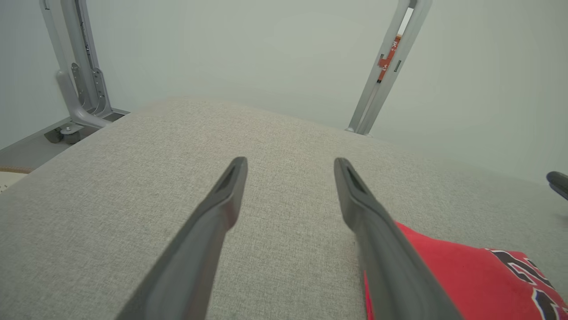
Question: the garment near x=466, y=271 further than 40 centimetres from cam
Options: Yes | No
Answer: No

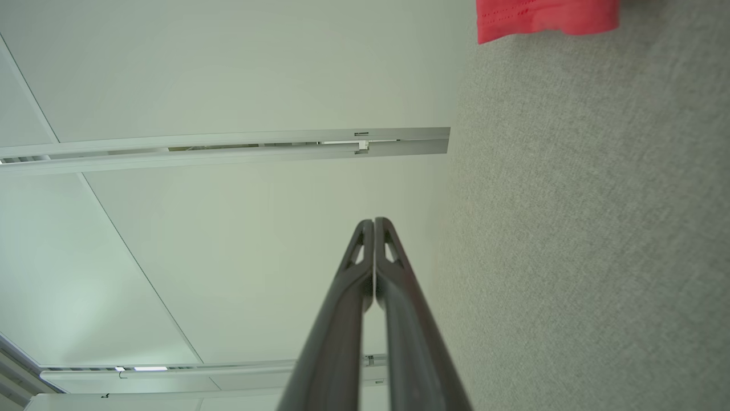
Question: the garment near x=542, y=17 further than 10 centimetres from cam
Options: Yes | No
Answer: Yes

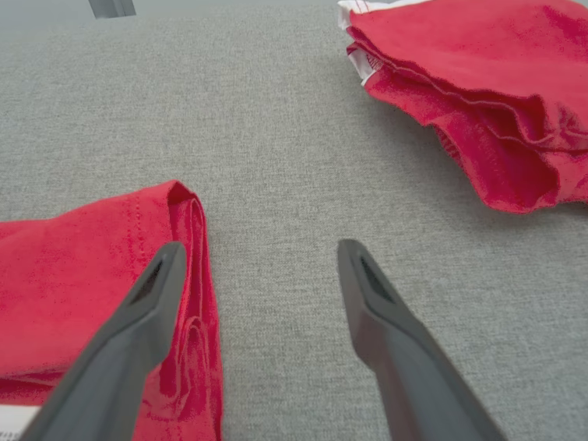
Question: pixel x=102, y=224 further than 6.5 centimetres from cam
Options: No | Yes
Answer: Yes

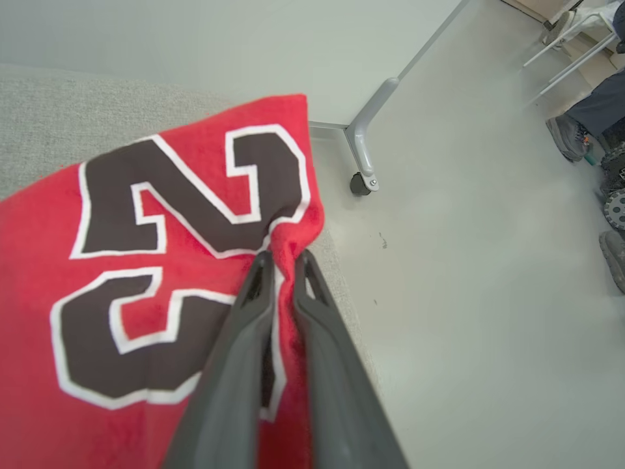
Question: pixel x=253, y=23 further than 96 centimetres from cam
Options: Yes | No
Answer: No

